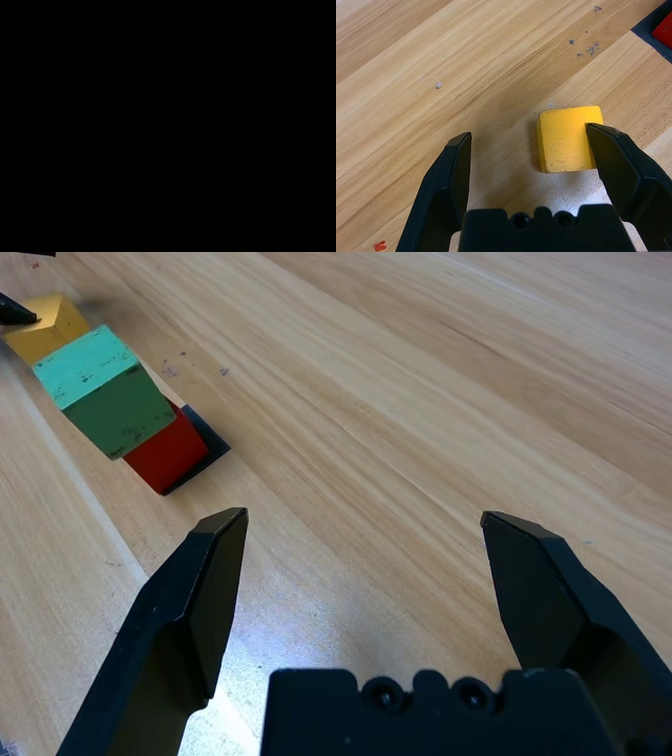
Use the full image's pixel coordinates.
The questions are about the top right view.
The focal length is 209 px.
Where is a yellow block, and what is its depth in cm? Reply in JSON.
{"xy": [567, 140], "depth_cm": 12.6}
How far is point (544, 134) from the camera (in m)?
0.13
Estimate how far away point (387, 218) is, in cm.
16.6
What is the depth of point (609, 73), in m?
0.18
